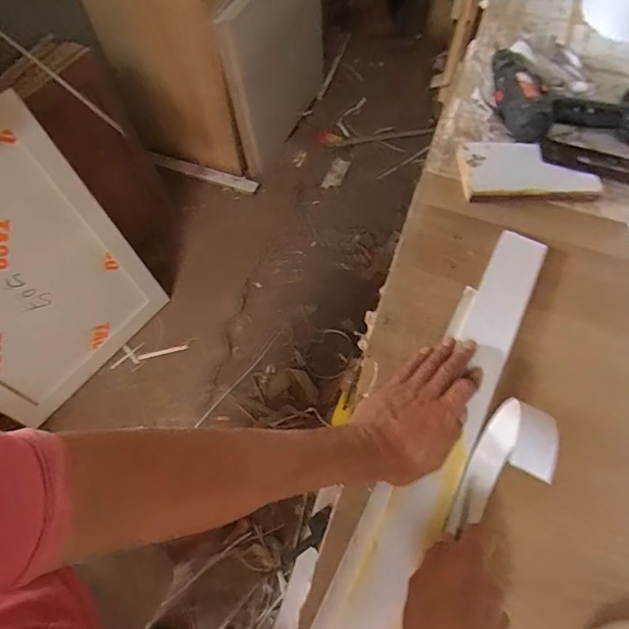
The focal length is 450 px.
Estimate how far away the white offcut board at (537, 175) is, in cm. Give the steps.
Edge pixels: (459, 178), (599, 177)
Actual size: about 17.3 cm
Size in pixels = sqrt((599 - 459)^2 + (178 - 177)^2) = 140 px
Depth = focal length * actual size / size in pixels = 450 * 17.3 / 140 = 55.6 cm
